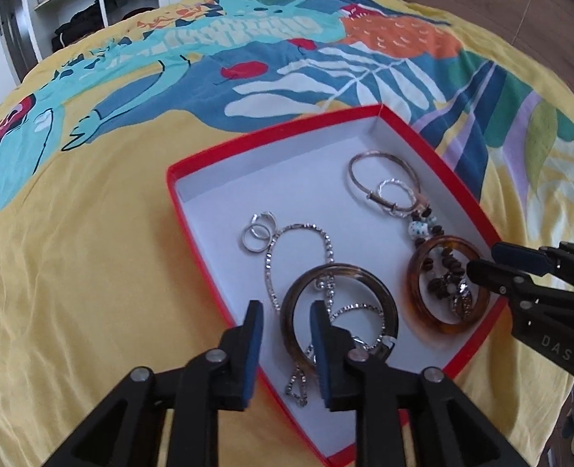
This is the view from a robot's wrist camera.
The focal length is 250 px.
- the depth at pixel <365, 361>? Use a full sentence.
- The range from the camera to pixel <365, 361> is 0.073 metres.
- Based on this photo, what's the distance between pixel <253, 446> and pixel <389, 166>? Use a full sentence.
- In the real scene, pixel <253, 446> and pixel <389, 166> are separated by 0.247 metres, point to point.
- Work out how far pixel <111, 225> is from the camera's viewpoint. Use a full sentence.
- The camera is separated from pixel <111, 225> by 0.167 metres.
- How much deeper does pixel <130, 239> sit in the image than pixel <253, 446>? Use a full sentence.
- Pixel <130, 239> sits deeper in the scene than pixel <253, 446>, by 0.054 metres.
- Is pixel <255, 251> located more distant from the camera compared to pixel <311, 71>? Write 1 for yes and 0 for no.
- 0
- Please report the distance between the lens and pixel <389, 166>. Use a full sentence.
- The camera is separated from pixel <389, 166> by 0.218 metres.
